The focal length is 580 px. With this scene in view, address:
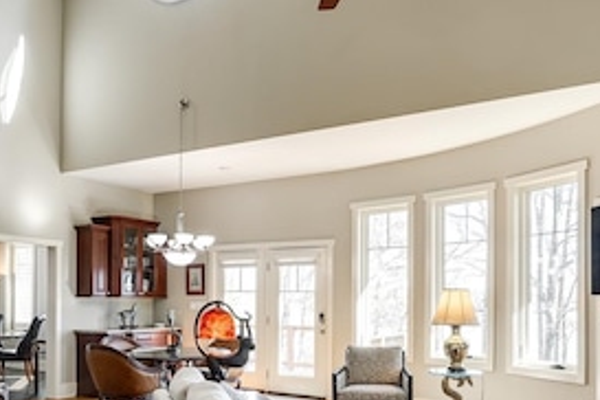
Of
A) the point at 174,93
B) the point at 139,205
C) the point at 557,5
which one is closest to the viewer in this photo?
the point at 557,5

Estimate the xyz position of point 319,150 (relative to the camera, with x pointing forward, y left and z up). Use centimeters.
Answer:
(628, -18, 47)

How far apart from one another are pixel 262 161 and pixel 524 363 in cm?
345

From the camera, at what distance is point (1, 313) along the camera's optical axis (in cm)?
837

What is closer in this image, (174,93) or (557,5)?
(557,5)

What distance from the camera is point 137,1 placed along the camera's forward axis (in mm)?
7212

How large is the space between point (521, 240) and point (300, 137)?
7.55ft

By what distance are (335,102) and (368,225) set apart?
1.95 metres

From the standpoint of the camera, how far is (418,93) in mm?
5042

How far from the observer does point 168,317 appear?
8186mm

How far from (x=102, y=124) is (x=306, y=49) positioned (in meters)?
2.86

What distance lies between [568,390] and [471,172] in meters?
2.25

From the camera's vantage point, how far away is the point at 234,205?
7.98 metres

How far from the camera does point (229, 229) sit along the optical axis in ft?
26.2

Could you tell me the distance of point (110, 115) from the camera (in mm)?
7087

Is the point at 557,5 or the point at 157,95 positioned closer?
the point at 557,5

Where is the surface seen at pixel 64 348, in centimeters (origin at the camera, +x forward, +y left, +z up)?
(692, 296, -187)

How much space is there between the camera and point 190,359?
223 inches

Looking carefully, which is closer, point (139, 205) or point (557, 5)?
point (557, 5)

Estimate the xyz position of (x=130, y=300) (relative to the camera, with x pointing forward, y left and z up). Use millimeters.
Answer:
(8060, 2436, -1451)

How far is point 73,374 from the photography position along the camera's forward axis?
22.8 feet

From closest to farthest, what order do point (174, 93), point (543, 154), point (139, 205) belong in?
point (543, 154) → point (174, 93) → point (139, 205)

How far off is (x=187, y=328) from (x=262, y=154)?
3136mm
